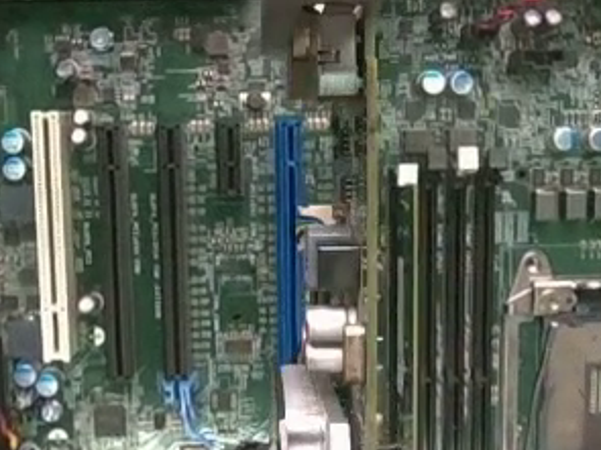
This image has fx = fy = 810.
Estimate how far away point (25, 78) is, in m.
0.278
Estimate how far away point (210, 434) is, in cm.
29.3
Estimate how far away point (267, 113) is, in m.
0.282
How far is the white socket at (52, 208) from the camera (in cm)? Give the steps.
Real size: about 8.5 cm
Edge pixels: (49, 110), (59, 360)
Size in the image = sqrt((59 - 49)^2 + (360 - 110)^2) = 250 px
Distance from the camera = focal length * real size / size in the image = 810 * 8.5 / 250 = 27.5 cm
